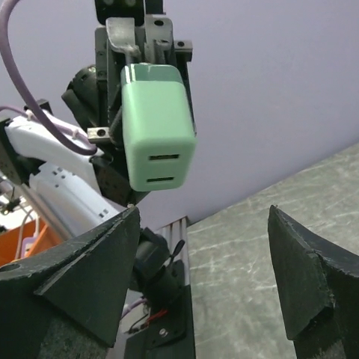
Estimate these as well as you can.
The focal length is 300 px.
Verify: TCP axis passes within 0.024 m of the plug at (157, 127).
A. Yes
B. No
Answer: B.
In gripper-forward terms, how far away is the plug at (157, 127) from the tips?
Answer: 0.9 cm
